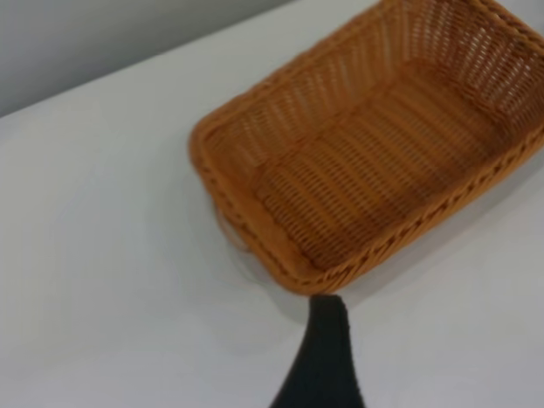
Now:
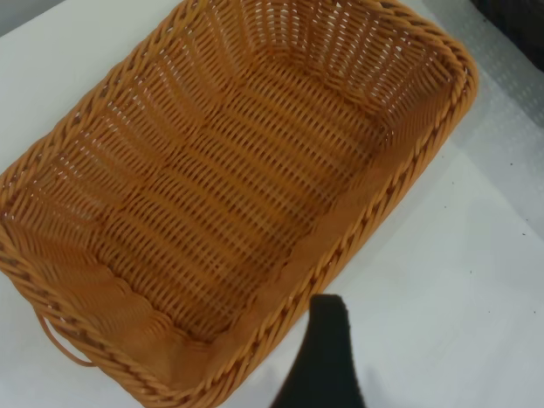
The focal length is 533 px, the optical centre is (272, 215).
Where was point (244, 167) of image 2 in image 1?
[378, 147]
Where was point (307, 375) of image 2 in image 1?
on the gripper
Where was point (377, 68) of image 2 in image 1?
[507, 83]
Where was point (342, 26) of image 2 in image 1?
[483, 47]
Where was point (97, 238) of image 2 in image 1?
[257, 181]
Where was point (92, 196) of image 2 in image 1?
[261, 148]
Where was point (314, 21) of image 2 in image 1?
[461, 42]
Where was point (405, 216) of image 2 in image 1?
[511, 209]
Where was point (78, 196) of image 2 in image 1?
[252, 145]
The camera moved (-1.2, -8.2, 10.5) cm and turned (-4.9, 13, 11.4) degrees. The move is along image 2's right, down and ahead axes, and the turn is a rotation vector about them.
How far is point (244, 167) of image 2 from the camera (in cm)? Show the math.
Match in image 1: (378, 147)
Lens distortion: small
Corrected for the turn = (378, 147) rotated by (4.9, -13, -11.4) degrees = (237, 94)
Parallax in y = 94 - 167 = -73 px
Pixels from centre = 94 - 215 = -121 px
Depth = (focal length * move down - pixels from centre * move ahead) / parallax = (533 * (-8.2) - (-121) * 10.5) / (-73) = (-4370.6 - (-1270.5)) / (-73) = -3100.1 / (-73) = 42.5 cm
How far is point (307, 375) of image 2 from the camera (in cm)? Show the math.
Match in image 1: it moves with the camera, so can't triangulate
Estimated depth ~ 9.0 cm
